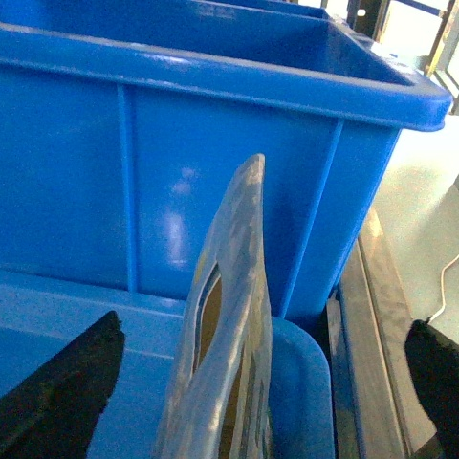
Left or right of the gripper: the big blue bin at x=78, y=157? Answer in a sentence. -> That's left.
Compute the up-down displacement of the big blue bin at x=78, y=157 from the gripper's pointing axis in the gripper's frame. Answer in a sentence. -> Nudge it 0.9 cm up.
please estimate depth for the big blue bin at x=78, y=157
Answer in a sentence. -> It's 19.5 cm away.
